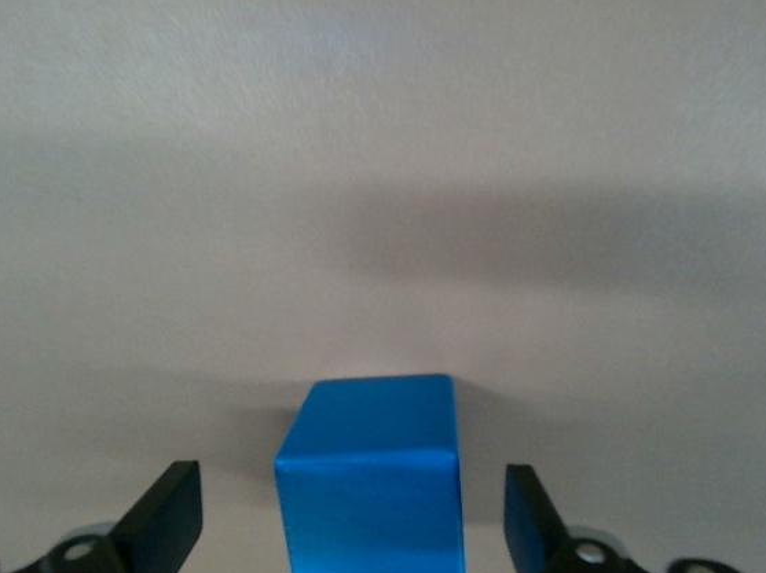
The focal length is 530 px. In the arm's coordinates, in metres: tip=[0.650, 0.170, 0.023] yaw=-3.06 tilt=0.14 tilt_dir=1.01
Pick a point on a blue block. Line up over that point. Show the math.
Blue block: at (367, 476)
Spot straight below the gripper: (359, 478)
Gap right in the picture ≈ 0.005 m
Gap up in the picture ≈ 0.015 m
Picture right, in the arm's axes = (cos(yaw), sin(yaw)) = (cos(-3.06), sin(-3.06)) = (-0.997, -0.082)
Picture up, in the arm's axes = (-sin(yaw), cos(yaw)) = (0.082, -0.997)
Move = gap right · picture right + gap up · picture up = 0.005 · (-0.997, -0.082) + 0.015 · (0.082, -0.997) = (-0.004, -0.015) m
Target = tip + move = (0.650, 0.170) + (-0.004, -0.015) = (0.646, 0.155) m
Distance to move = √((-0.004)² + (-0.015)²) = 0.016 m
Lined up before moving (within 0.02 m)? 0.016 < 0.02, so yes
